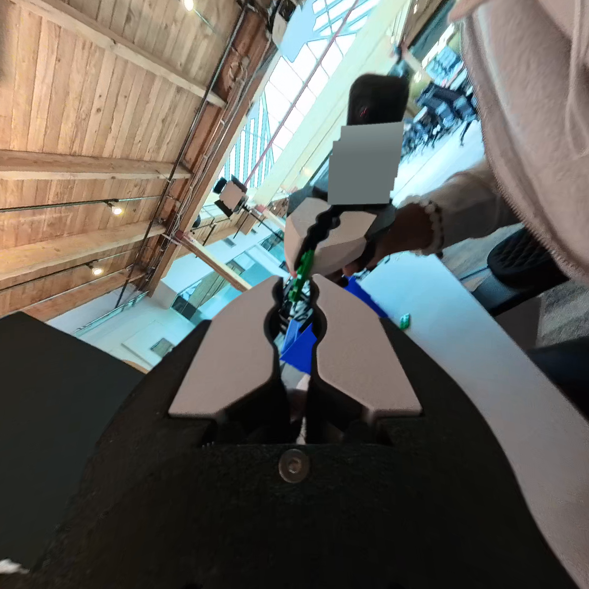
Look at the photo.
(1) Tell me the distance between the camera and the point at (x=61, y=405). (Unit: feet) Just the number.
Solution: 1.4
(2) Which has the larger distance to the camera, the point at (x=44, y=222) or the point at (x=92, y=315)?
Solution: point at (x=92, y=315)
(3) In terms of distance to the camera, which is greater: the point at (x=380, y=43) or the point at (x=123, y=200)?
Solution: point at (x=380, y=43)
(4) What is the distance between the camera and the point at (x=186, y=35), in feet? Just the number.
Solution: 9.3
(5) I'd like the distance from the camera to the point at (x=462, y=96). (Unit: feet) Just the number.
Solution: 8.8
